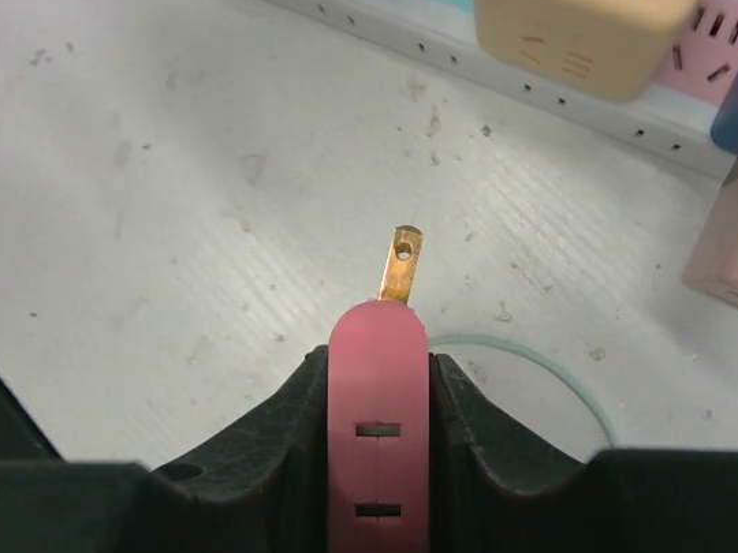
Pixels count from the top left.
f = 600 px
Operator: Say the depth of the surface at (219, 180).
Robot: 25.0 centimetres
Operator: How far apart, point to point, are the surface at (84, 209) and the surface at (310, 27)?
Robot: 12.5 centimetres
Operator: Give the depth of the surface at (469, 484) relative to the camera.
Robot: 7.2 centimetres
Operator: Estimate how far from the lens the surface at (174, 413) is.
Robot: 24.8 centimetres
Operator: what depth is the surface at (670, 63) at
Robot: 18.9 centimetres
